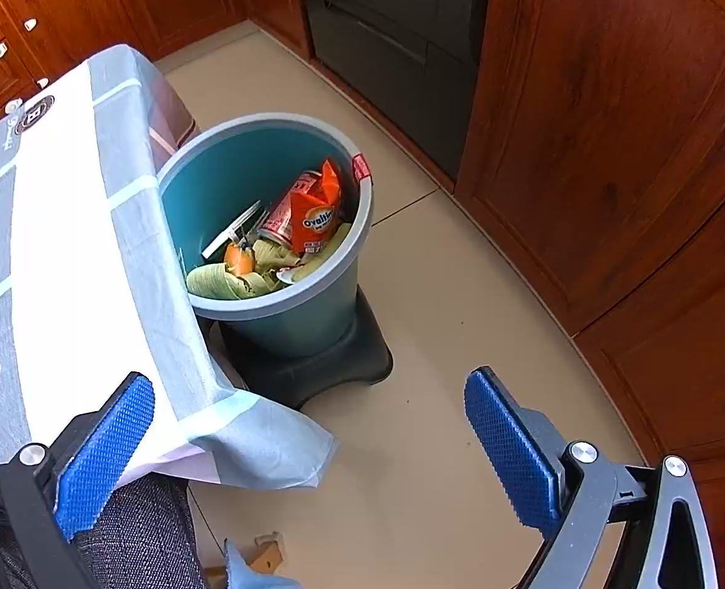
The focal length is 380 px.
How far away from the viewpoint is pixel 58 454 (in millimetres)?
59

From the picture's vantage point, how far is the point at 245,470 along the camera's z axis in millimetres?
225

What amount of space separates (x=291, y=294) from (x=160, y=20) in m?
1.30

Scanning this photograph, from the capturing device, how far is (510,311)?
0.71 m

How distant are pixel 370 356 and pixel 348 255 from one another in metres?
0.32

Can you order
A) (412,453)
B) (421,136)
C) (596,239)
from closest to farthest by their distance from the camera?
(596,239)
(412,453)
(421,136)

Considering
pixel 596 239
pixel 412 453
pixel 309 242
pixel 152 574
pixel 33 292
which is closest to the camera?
pixel 152 574

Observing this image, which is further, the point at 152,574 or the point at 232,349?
the point at 232,349

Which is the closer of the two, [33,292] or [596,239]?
[33,292]

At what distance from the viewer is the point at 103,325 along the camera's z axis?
22.4cm

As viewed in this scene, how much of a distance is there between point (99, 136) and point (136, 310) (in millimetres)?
233

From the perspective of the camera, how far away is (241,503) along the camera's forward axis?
0.58 m

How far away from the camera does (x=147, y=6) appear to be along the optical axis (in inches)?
33.74

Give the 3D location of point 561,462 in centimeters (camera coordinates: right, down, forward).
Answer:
(4.5, 3.7, 7.1)

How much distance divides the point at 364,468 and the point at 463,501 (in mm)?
184

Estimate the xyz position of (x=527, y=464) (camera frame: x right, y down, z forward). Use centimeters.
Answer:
(3.8, 3.8, 7.4)

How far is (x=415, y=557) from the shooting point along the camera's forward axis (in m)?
0.54

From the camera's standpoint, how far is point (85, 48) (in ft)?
2.73

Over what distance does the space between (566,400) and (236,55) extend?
1425 mm

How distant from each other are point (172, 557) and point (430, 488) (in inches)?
18.26

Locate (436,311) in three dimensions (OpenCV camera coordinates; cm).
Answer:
(14.0, 3.3, 72.0)

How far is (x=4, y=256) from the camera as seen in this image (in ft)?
0.84

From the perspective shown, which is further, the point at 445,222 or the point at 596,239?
the point at 445,222
